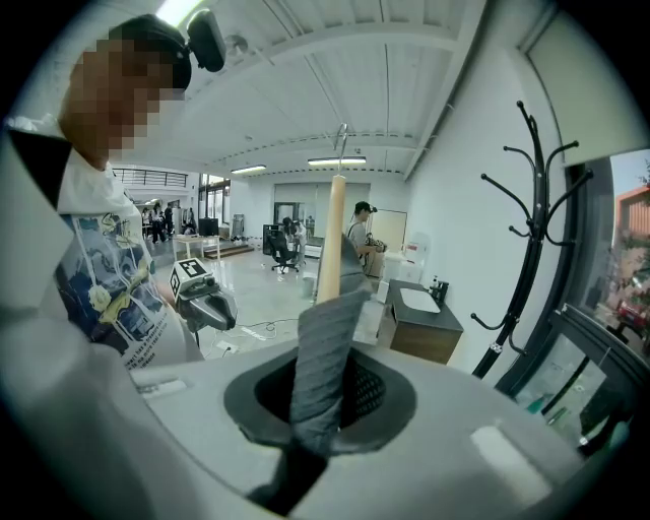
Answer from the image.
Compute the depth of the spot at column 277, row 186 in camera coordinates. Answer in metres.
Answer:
4.850 metres
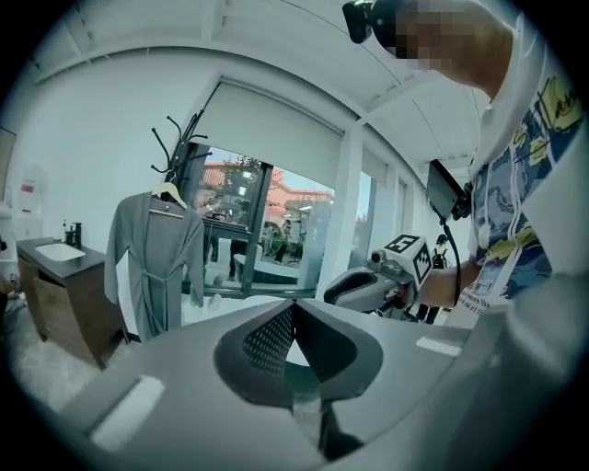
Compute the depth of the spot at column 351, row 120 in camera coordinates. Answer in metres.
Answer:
1.334 metres
